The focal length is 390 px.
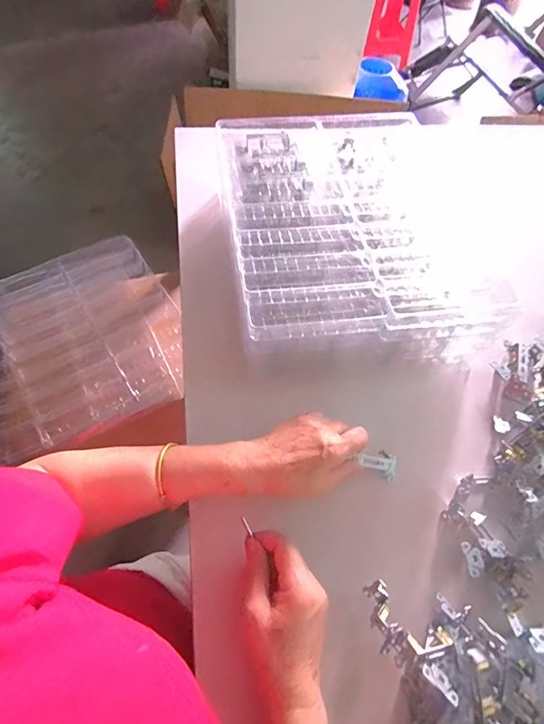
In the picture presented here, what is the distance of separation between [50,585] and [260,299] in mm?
344

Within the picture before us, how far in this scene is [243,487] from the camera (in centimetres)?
38.8

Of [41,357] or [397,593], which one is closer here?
[397,593]

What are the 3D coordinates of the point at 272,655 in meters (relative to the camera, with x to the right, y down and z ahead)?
(0.001, 0.243, 0.325)

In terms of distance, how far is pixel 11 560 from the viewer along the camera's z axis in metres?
0.24

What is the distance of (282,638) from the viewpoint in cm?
33.0

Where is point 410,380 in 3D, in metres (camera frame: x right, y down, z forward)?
(0.193, 0.025, 0.549)

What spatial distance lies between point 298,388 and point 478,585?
307 millimetres

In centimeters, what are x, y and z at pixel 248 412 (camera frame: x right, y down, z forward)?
(-3.4, 7.3, 56.9)

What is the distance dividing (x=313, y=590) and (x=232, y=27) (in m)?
2.07

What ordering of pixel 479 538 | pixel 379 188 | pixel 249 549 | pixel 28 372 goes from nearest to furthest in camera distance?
pixel 249 549
pixel 479 538
pixel 379 188
pixel 28 372

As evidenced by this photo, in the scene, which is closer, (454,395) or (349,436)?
(349,436)

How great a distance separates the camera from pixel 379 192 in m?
0.63

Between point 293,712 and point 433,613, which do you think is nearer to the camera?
point 293,712

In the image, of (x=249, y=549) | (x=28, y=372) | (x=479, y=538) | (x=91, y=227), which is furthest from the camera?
(x=91, y=227)

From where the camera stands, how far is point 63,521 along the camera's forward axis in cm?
33.3

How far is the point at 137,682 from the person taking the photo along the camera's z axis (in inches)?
9.54

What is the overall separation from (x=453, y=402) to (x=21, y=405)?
76.5cm

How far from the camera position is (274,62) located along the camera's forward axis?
1708 millimetres

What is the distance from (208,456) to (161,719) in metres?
0.20

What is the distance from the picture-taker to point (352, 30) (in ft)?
5.32

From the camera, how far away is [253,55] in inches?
66.40

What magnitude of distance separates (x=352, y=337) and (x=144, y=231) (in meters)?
2.13
